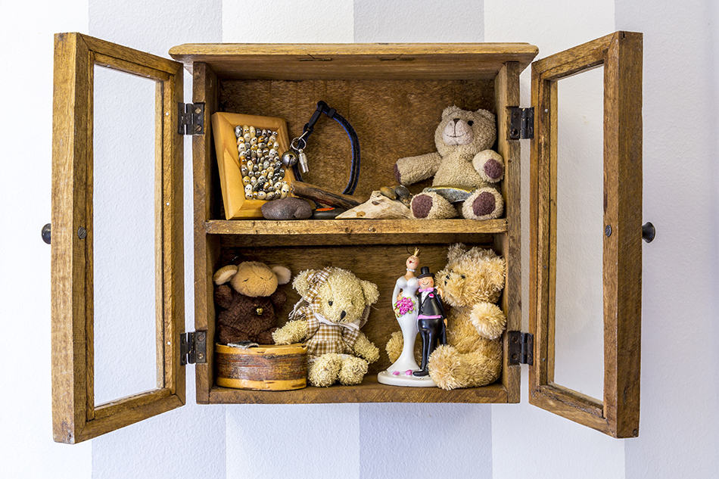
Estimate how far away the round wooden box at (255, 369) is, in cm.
110.5
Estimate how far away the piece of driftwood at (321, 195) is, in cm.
115.8
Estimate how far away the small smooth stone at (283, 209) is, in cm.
110.1
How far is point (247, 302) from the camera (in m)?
1.17
